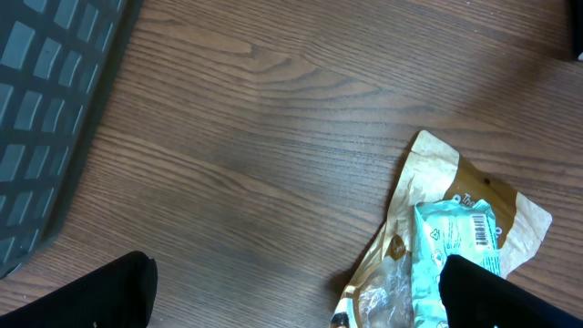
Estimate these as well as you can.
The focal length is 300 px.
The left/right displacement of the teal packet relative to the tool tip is 13.1 cm right.
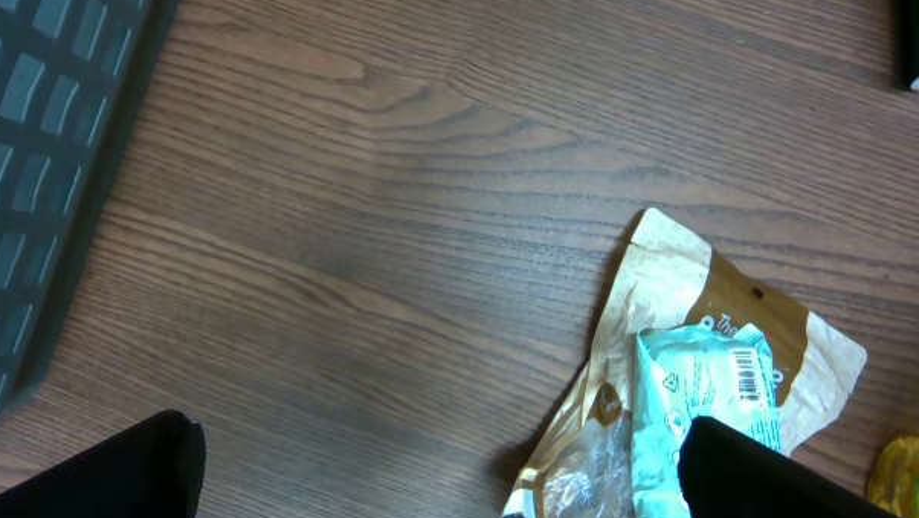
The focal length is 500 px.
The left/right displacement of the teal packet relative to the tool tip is 13.1 cm right.
